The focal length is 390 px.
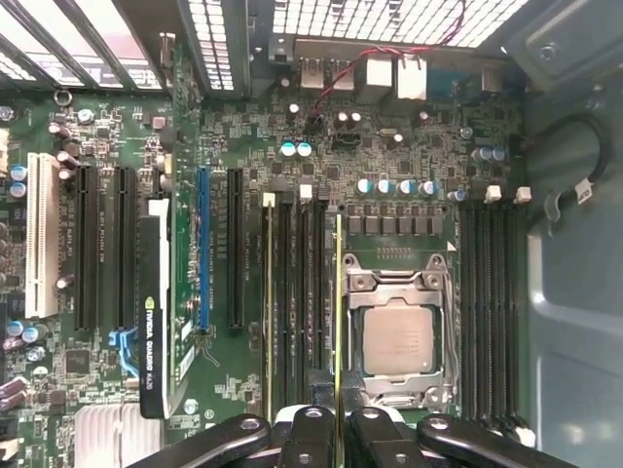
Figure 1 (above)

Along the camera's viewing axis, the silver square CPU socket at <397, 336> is 0.230 meters out.
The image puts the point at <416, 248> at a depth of 0.239 meters.
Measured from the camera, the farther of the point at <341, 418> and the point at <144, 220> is the point at <144, 220>.
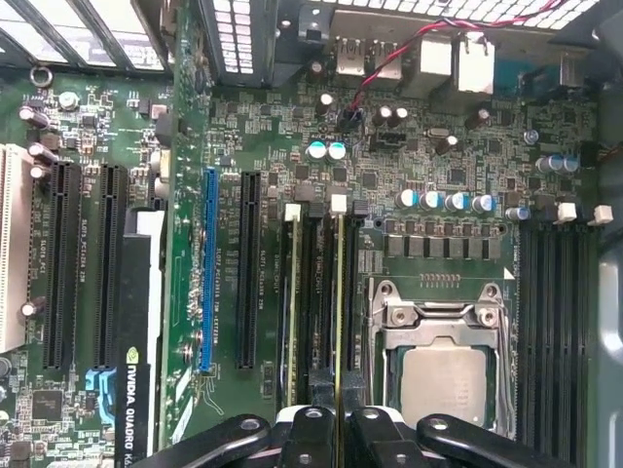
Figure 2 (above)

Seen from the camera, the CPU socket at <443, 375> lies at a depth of 0.186 meters.
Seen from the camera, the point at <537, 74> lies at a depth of 0.191 meters.
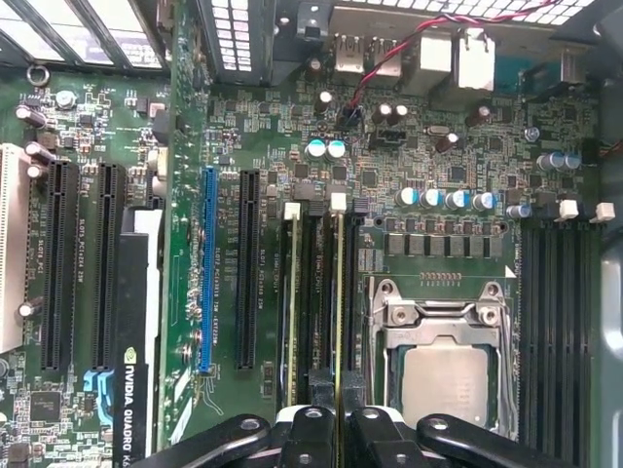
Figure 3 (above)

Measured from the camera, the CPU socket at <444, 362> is 0.185 meters away.
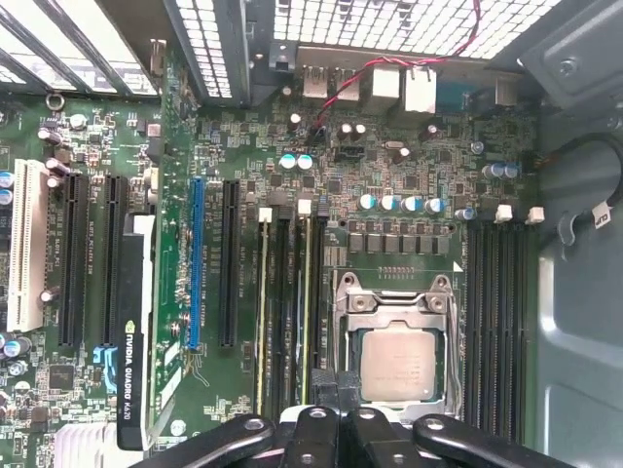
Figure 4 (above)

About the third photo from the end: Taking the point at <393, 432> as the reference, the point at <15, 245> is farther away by 0.055 meters.
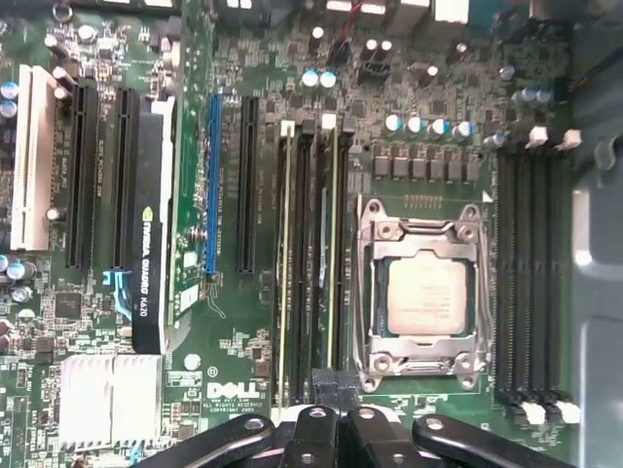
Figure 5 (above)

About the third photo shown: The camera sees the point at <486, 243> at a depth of 0.193 meters.
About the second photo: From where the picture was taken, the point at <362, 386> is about 0.136 meters away.
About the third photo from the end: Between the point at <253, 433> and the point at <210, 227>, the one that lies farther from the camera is the point at <210, 227>.
